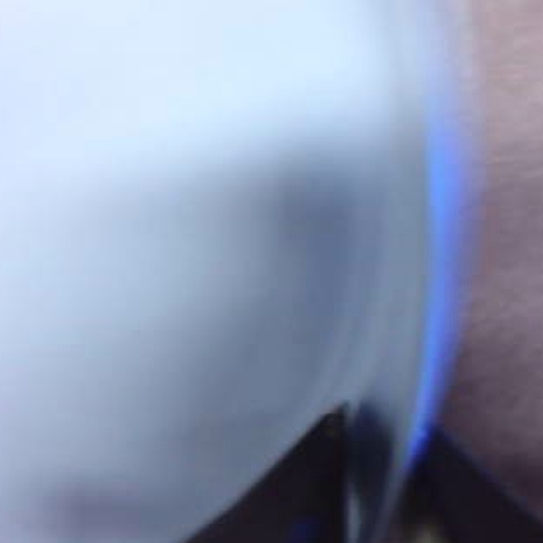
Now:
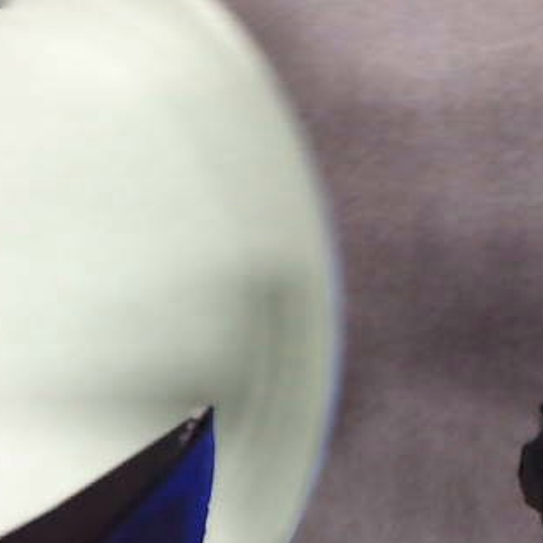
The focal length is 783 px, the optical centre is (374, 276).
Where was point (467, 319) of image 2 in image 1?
hidden
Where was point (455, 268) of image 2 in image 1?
hidden
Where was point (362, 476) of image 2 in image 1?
out of view
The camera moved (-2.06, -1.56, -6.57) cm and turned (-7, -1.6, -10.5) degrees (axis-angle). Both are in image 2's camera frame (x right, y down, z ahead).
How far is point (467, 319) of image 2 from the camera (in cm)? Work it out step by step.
Match in image 1: hidden, so can't triangulate
Depth by eye ≈ 29.7 cm
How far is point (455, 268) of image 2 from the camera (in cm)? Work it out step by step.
Match in image 1: hidden, so can't triangulate
Depth by eye ≈ 30.0 cm
